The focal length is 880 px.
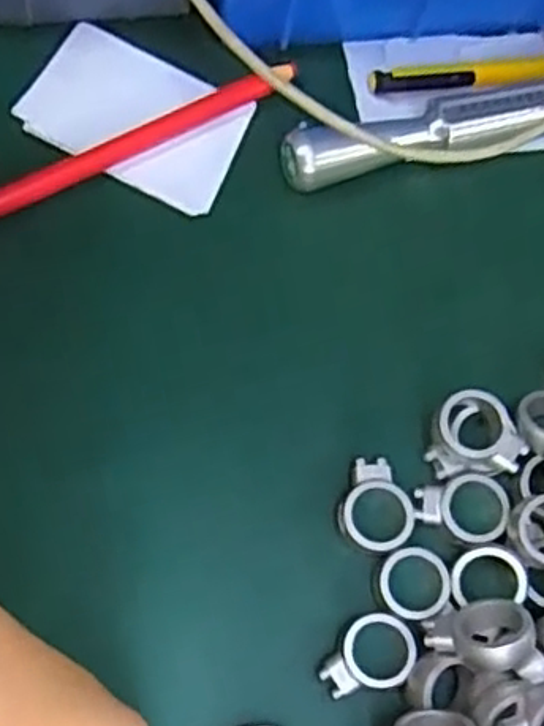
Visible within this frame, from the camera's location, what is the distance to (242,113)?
36.9cm

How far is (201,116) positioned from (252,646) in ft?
0.673

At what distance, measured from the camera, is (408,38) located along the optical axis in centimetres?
39.2

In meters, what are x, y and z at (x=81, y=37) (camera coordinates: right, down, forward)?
(-0.077, -0.127, 0.378)

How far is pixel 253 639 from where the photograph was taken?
0.294 m

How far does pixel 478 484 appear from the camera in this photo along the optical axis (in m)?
0.320

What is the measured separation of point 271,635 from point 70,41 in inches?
9.72

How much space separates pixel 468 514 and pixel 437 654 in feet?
0.180

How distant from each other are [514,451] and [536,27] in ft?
0.620

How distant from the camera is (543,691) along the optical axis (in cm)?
27.0

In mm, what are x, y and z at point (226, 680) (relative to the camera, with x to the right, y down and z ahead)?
(-15, 109, 288)

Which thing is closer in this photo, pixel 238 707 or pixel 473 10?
pixel 238 707

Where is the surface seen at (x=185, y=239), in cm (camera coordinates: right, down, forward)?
(-3.4, -4.5, 35.1)

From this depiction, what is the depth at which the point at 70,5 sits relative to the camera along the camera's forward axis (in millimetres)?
369

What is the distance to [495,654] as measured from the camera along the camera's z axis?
0.908 feet

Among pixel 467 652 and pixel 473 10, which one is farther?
pixel 473 10

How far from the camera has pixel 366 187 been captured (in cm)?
36.7

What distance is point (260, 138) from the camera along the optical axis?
0.368m

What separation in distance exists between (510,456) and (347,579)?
0.072 metres

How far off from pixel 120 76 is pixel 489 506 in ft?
0.730
